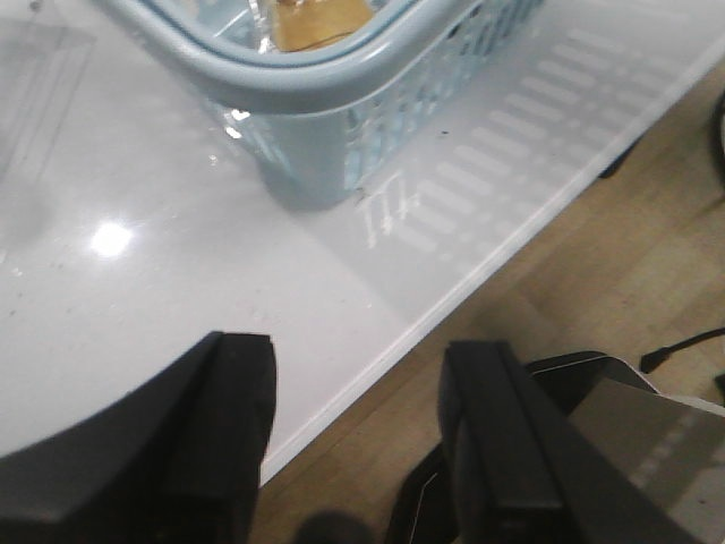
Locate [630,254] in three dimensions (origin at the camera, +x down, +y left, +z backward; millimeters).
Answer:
(16, -574, -1203)

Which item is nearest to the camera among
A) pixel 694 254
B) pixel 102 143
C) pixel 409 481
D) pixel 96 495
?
pixel 96 495

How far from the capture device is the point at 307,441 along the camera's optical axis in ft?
1.07

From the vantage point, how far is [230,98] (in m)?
0.20

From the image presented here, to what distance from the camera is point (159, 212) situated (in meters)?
0.38

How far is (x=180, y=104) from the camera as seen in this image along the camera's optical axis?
1.330 ft

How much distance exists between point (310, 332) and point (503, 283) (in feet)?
2.97

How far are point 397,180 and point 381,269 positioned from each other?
6.4 centimetres

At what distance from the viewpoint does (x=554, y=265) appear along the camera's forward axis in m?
1.20

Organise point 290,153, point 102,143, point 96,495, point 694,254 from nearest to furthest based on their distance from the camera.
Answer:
point 96,495 → point 290,153 → point 102,143 → point 694,254

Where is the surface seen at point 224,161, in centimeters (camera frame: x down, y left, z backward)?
(-6.0, 9.7, -39.0)

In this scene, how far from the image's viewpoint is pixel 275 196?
1.246ft

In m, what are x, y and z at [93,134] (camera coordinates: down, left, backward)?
(-0.080, 0.192, -0.399)

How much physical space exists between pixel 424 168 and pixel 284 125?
14.7 centimetres

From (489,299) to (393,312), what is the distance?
0.86 m

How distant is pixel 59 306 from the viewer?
14.00 inches

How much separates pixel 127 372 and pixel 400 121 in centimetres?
22.5

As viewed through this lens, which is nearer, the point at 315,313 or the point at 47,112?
the point at 315,313

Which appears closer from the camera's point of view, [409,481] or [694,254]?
[409,481]

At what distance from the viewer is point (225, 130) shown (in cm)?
39.7

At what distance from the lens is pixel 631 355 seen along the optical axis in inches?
44.56

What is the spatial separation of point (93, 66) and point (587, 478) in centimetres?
44.7

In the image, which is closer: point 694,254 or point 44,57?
point 44,57
